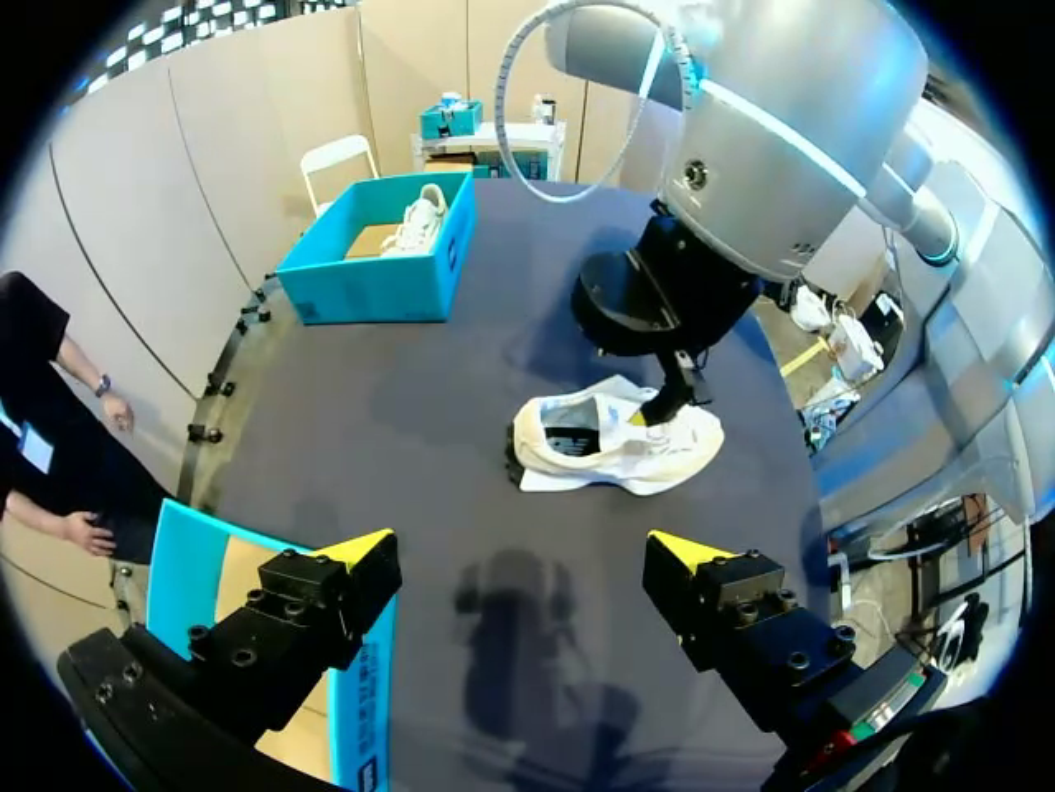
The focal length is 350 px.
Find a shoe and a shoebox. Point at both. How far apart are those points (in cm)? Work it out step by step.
Shoe: pixel (581, 438), depth ≈ 42.4 cm
Shoebox: pixel (440, 122), depth ≈ 133.8 cm
Difference across the image ≈ 158.6 cm
Depth difference = 133.8 − 42.4 = 91.4 cm
Total distance = √(difference across the image² + depth difference²) = √(158.6² + 91.4²) = 183.1 cm
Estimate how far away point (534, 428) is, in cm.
35.5
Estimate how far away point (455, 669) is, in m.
0.307
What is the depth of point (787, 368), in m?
1.596
